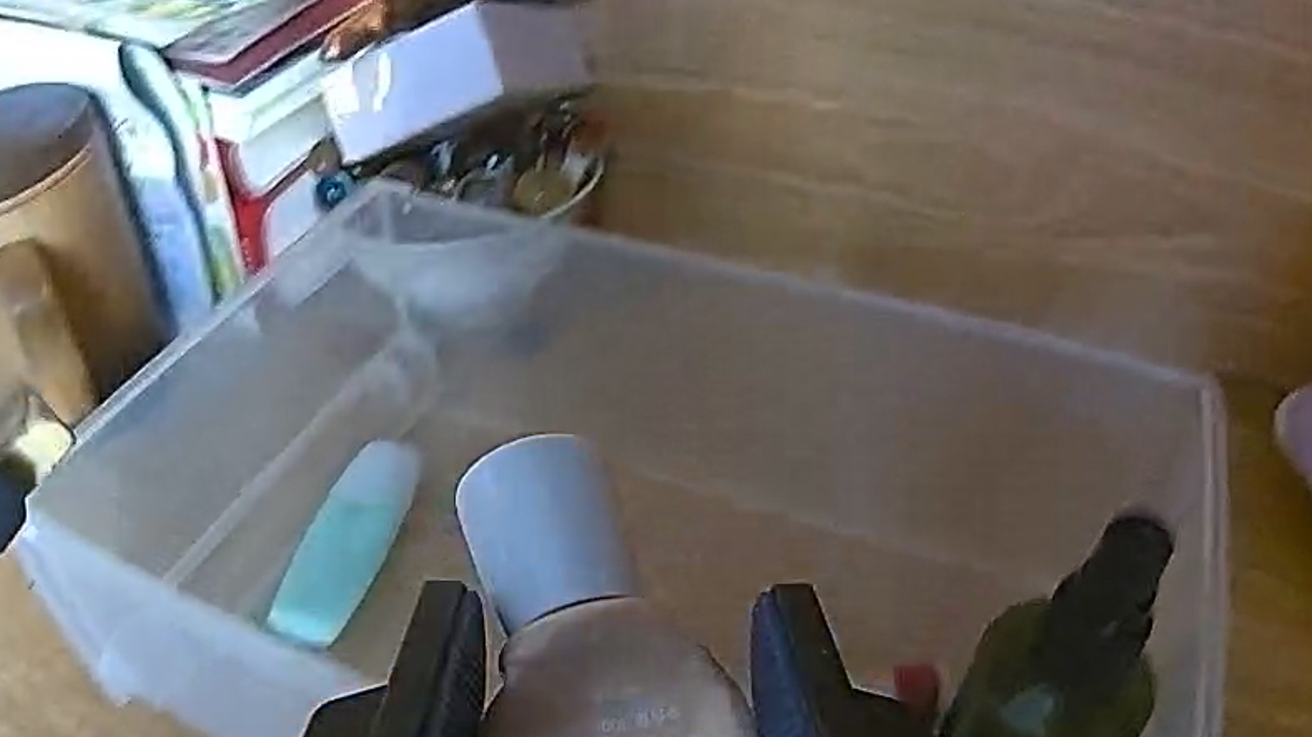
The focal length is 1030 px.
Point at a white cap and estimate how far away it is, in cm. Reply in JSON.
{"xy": [539, 518], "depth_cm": 12.6}
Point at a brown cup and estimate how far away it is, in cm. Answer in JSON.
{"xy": [4, 225], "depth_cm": 27.6}
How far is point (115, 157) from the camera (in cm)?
33.9
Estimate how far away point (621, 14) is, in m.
0.371
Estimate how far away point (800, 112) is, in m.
0.363
